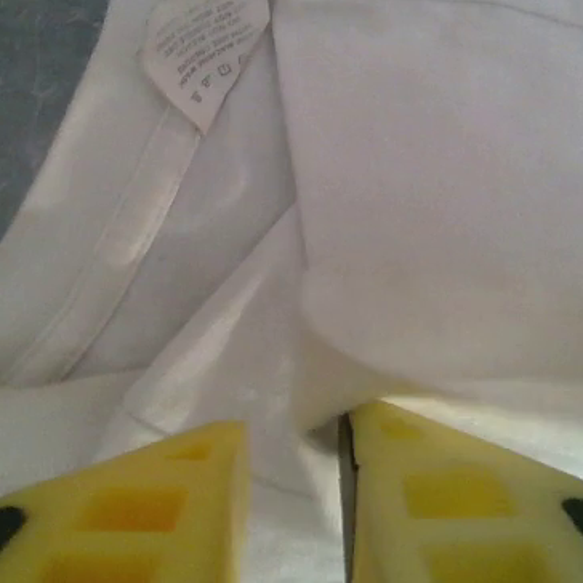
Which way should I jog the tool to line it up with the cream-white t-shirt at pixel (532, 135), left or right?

right

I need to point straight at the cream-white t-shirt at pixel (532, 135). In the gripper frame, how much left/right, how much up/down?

right by 0.054 meters, up by 0.023 meters

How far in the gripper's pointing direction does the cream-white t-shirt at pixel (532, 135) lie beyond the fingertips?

0.066 meters

